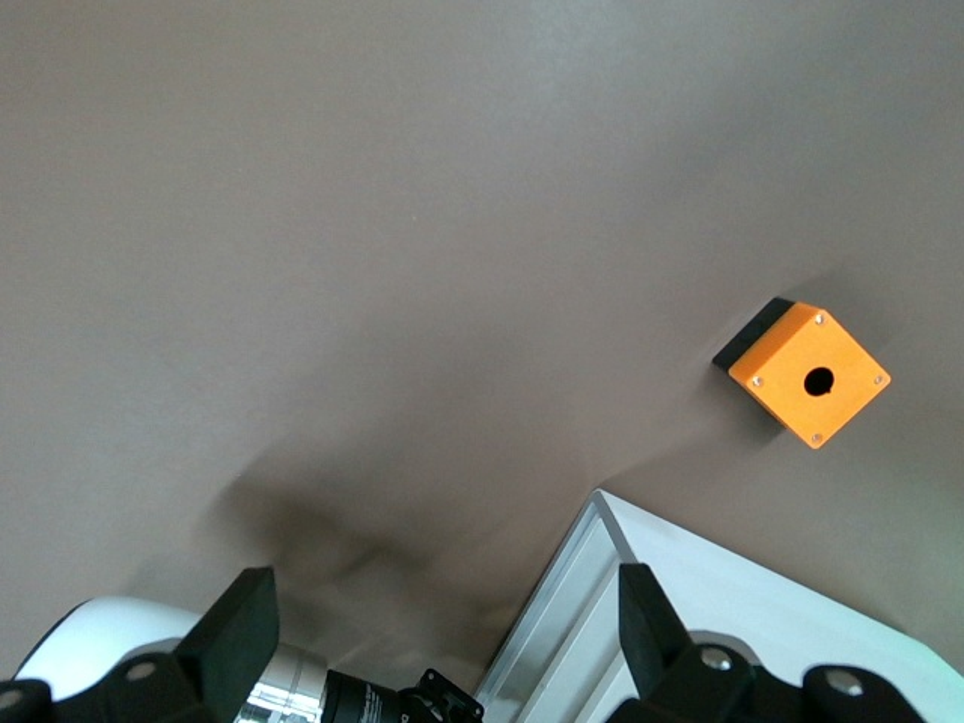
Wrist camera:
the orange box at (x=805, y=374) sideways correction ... Right by 0.23m
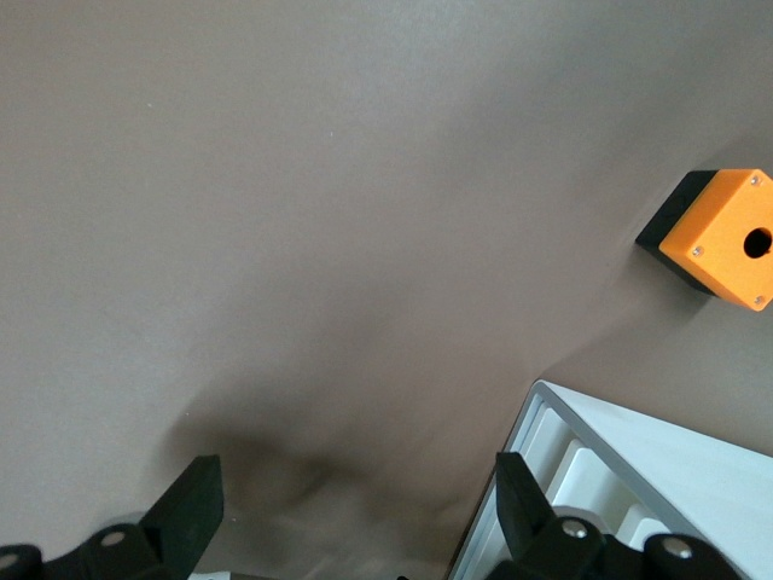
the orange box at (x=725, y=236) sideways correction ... Right by 0.24m
